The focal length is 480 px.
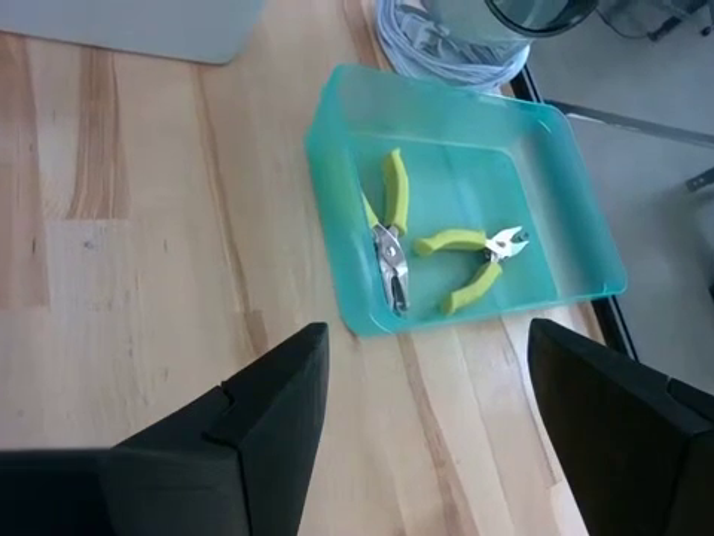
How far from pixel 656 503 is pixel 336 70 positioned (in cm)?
31.5

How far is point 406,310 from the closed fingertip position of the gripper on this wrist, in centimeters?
24.9

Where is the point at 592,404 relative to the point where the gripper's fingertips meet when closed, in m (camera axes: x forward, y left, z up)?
(-0.026, -0.023, -0.006)

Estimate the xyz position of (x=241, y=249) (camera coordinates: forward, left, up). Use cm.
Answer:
(32.3, 7.4, 1.2)

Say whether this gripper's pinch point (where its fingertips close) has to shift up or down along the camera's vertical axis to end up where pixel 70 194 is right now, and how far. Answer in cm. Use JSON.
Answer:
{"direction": "up", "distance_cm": 6.0}

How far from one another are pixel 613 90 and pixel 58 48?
289.0 centimetres

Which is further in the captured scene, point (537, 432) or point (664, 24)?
point (664, 24)

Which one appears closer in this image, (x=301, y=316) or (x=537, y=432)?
(x=301, y=316)

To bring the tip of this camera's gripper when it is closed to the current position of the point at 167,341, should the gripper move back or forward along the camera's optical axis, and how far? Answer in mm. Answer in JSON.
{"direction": "forward", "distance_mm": 174}

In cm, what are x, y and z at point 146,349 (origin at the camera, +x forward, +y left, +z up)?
(27.7, 11.5, -4.5)

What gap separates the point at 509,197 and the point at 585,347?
40.5 centimetres

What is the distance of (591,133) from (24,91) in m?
2.47

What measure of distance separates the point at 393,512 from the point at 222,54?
333mm

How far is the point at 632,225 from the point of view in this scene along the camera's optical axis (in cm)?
218.2

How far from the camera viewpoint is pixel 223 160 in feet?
1.11

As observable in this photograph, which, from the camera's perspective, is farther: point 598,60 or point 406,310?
point 598,60

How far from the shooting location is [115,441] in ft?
0.84

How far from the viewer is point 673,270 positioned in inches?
87.33

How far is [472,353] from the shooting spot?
15.06 inches

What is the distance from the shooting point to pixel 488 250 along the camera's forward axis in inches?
16.19

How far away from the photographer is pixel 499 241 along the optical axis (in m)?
0.42

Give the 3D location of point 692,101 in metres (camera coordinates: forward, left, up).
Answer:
(3.080, -2.256, 1.118)

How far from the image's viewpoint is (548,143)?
46.2 cm

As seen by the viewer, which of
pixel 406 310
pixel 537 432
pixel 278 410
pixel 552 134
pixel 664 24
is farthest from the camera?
pixel 664 24

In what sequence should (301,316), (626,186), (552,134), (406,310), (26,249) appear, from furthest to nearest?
(626,186), (552,134), (406,310), (301,316), (26,249)

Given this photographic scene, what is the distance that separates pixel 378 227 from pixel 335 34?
197 millimetres

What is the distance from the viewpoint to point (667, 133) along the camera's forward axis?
8.883ft
